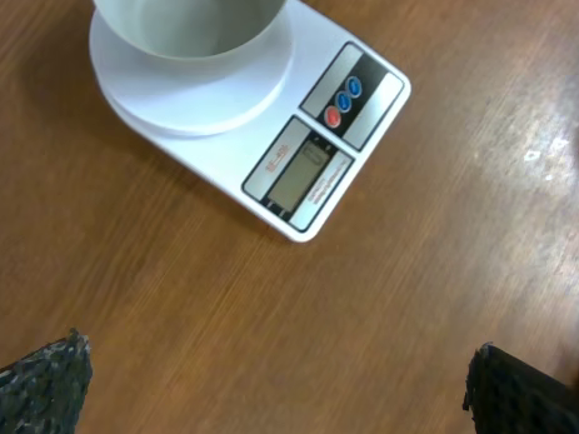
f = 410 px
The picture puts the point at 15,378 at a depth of 7.1 centimetres.
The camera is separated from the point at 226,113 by 27.6 centimetres.
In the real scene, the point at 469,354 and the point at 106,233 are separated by 27.6 centimetres, point to point.
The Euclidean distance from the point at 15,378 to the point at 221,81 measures 23.8 centimetres.
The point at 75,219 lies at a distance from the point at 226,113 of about 13.6 centimetres.
